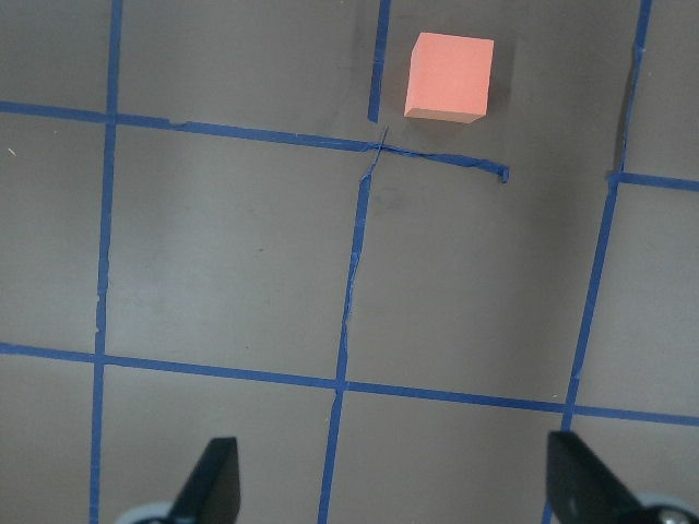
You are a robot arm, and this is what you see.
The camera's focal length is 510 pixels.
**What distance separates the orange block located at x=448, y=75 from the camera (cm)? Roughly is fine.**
41 cm

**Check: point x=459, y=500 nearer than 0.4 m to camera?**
no

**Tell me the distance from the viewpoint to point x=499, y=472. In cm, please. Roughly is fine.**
53 cm

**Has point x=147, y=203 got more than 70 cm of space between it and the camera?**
no

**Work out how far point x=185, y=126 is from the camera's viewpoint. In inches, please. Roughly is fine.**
19 in

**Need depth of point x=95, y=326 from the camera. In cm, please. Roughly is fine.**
51 cm

